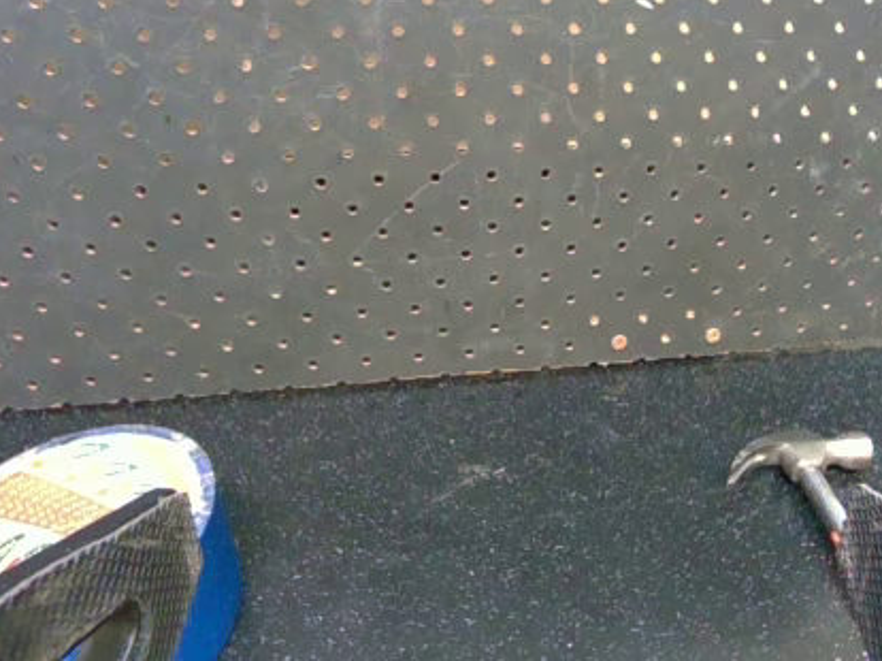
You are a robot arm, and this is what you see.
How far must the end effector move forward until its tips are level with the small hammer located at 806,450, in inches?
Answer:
Around 6.2 inches.
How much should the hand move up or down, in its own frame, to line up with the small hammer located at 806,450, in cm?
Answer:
13.1 centimeters down.
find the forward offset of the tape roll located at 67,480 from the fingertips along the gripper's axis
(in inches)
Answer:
Around 4.1 inches.
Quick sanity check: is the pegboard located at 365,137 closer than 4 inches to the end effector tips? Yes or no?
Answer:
No.
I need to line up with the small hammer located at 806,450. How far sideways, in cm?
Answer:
12.0 centimeters right.
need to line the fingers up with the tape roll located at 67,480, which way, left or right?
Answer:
Left.
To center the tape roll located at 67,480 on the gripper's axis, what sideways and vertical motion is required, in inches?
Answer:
6.3 inches left, 4.0 inches down.
